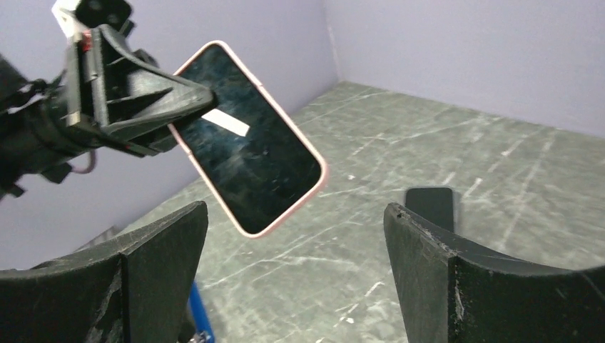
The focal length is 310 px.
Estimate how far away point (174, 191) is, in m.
0.745
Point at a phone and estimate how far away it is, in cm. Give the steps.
Pixel: (259, 163)
Edges: (198, 171), (278, 105)
Size in the image = √((278 - 198)² + (171 - 105)²) = 104 px
Physical size ≈ 7.5 cm
Distance = focal length × physical size / size in the image = 310 × 7.5 / 104 = 22.4 cm
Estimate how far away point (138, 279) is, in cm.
8.9
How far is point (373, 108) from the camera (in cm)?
72.5
